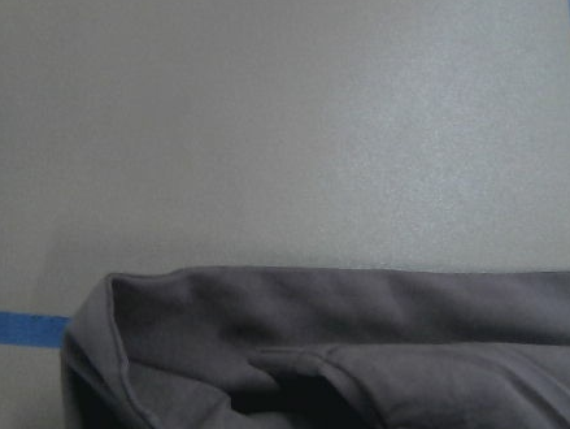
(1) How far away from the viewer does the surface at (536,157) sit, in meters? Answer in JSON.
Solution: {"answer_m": 0.247}
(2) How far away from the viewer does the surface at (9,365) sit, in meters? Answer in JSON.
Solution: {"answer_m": 0.187}
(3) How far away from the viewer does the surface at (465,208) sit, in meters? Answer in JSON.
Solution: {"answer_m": 0.233}
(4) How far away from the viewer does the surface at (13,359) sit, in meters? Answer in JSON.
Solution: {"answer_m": 0.188}
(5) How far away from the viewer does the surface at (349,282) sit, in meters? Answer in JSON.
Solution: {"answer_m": 0.210}
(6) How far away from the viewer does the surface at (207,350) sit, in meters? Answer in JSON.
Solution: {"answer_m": 0.190}
